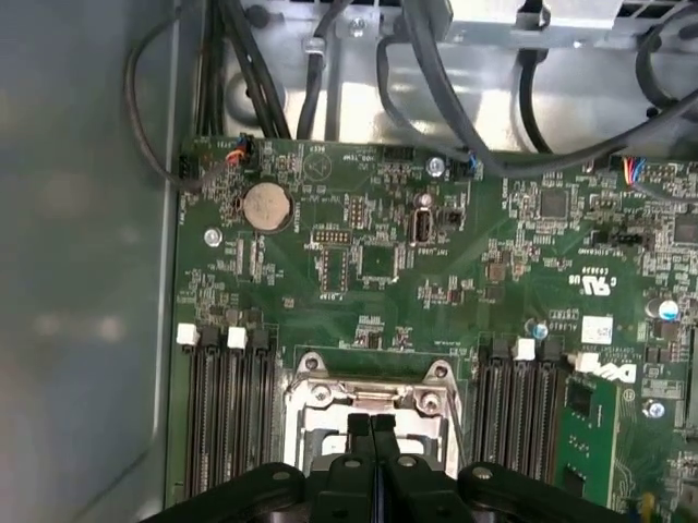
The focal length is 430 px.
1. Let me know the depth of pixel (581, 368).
0.166 m
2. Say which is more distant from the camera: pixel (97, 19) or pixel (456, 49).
pixel (456, 49)
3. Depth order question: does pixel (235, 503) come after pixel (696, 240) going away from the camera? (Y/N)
N
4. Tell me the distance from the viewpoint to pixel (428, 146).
0.186 m
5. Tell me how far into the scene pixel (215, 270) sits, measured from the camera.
0.189 m
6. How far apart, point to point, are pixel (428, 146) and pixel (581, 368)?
0.109 m
